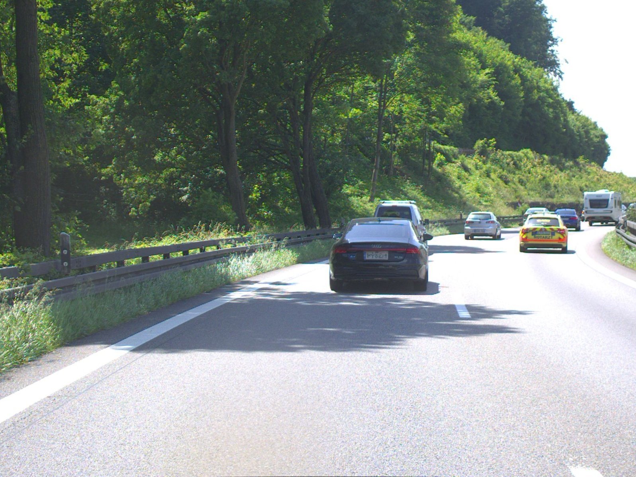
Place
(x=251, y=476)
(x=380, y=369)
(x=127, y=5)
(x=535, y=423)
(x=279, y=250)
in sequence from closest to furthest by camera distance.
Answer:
(x=251, y=476) < (x=535, y=423) < (x=380, y=369) < (x=279, y=250) < (x=127, y=5)

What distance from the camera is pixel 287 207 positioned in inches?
2932

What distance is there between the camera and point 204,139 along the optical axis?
157ft

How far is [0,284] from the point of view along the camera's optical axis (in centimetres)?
1487

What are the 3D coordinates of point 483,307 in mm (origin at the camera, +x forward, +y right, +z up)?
(22076, 2682, -1103)

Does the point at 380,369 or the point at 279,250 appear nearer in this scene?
the point at 380,369

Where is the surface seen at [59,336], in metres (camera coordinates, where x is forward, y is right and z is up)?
(14.77, -2.80, -1.05)

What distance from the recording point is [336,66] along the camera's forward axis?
66162mm

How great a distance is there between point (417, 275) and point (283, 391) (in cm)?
1345

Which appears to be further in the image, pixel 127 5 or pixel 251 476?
pixel 127 5

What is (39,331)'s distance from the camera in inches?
549

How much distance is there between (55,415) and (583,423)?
3929 mm

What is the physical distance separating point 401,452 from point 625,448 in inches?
60.2

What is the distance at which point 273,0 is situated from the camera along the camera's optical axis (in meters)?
43.4

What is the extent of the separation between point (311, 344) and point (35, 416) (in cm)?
570

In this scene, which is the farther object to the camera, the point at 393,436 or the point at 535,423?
the point at 535,423

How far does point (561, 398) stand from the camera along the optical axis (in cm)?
1160

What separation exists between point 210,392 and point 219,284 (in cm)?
1444

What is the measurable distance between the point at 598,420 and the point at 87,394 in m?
4.17

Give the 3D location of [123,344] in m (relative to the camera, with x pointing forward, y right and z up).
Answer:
(15.37, -2.19, -1.18)

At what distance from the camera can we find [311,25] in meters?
48.0

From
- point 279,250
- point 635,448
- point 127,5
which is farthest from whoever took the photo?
point 127,5

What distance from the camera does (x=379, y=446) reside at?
8.89 metres
